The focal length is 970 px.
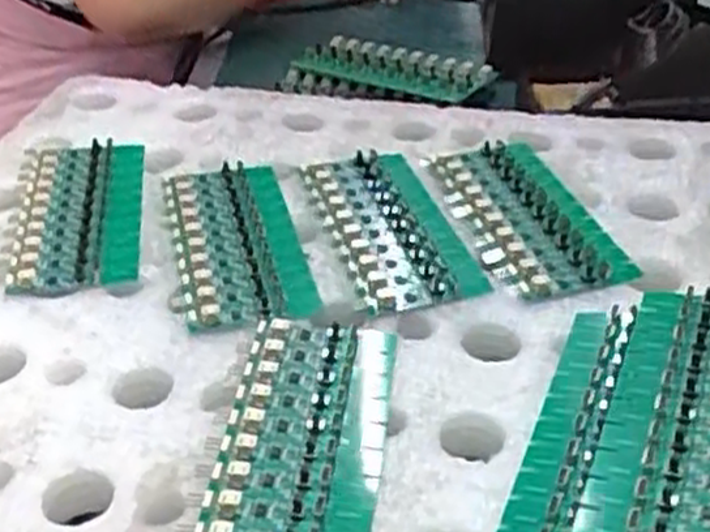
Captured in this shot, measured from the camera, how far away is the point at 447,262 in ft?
1.541

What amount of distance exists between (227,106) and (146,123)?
0.185ft

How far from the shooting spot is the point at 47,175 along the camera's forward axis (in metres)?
0.545

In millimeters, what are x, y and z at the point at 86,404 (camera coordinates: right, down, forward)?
(-112, 58, 405)

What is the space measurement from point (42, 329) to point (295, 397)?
12.8 cm

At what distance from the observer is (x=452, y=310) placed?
0.449m

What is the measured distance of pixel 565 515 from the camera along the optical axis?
0.331m

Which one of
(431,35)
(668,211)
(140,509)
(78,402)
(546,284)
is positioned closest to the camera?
(140,509)

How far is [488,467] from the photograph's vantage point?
37.1 centimetres

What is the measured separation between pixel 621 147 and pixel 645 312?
0.176 metres

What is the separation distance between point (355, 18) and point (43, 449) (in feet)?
1.739

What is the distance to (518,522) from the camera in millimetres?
339

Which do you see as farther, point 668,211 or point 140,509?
point 668,211

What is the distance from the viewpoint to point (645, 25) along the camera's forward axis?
0.652 m

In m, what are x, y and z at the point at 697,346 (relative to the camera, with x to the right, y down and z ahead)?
(0.135, 0.032, 0.381)

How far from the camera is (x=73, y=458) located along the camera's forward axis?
0.380 metres

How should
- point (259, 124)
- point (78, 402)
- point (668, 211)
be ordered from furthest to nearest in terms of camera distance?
point (259, 124), point (668, 211), point (78, 402)

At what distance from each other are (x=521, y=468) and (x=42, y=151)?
1.152 feet

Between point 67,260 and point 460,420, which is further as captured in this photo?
point 67,260

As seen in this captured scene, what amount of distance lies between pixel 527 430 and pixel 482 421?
0.067 feet

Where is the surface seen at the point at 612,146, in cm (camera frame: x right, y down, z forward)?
(15.1, -7.0, 56.6)

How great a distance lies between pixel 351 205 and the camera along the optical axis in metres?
0.514

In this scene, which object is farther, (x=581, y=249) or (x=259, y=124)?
(x=259, y=124)
